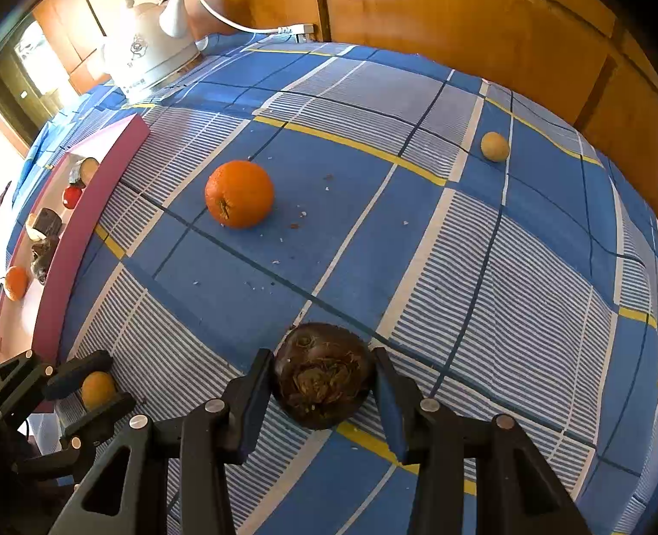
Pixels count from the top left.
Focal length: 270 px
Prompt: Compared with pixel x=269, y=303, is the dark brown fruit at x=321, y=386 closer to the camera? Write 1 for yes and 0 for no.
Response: 1

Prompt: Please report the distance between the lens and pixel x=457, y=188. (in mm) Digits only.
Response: 156

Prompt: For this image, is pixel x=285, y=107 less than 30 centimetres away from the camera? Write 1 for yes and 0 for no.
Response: 1

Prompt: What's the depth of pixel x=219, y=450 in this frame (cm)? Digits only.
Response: 6

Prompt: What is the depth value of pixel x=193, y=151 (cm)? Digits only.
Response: 19

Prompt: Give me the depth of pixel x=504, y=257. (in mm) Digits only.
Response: 134

